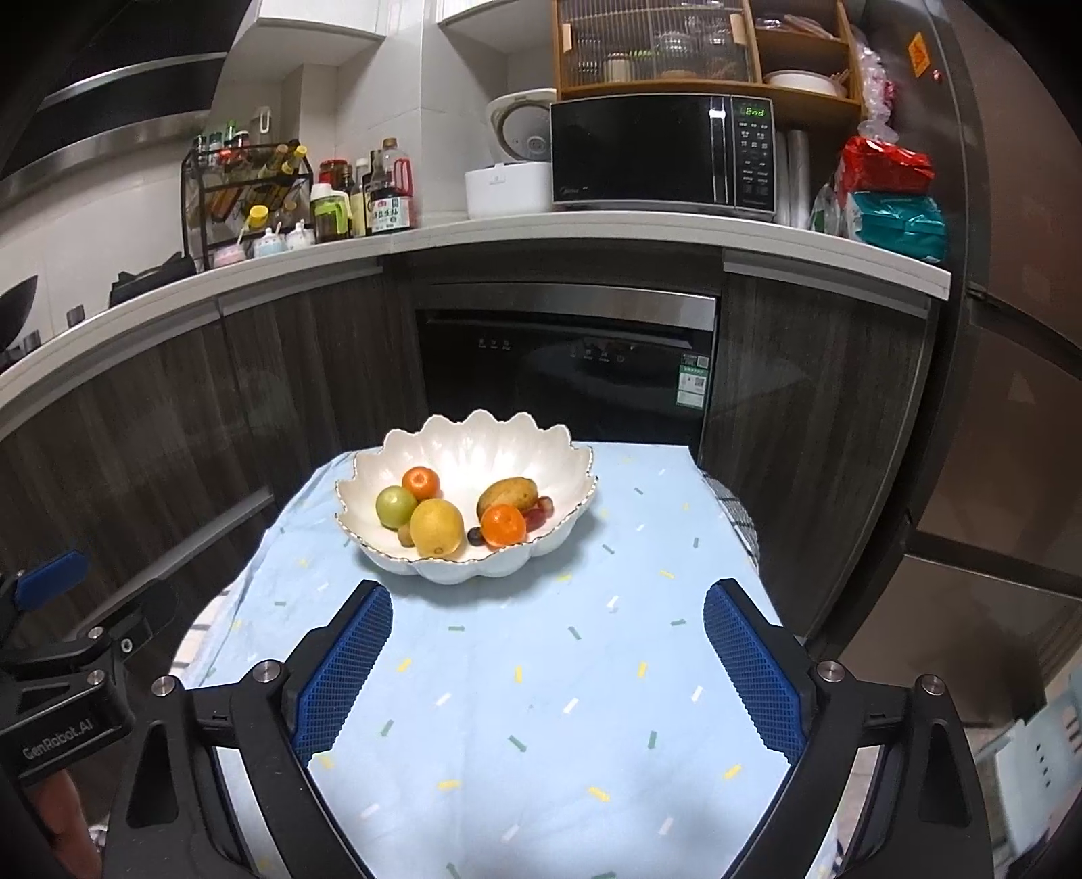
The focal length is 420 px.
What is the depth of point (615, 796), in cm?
20.4
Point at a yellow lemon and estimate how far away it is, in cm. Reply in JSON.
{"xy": [437, 528], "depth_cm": 38.2}
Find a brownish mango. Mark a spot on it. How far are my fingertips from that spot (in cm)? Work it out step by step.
Where the fingertips would meet: pixel (551, 580), depth ≈ 12.9 cm
Brownish mango: pixel (509, 495), depth ≈ 44.5 cm
Forward = object depth − fingertip depth = 44.5 − 12.9 = 31.6 cm
Right of the fingertips ≈ -4.2 cm
Down from the fingertips ≈ -0.4 cm
Total distance = √(forward² + right² + down²) = √(31.6² + (-4.2)² + (-0.4)²) = 31.9 cm
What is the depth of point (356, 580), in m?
0.383
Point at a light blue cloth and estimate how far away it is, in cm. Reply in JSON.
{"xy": [542, 663], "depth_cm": 30.8}
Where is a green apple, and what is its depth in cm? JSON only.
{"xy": [396, 506], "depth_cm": 42.8}
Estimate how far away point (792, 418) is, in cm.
54.3
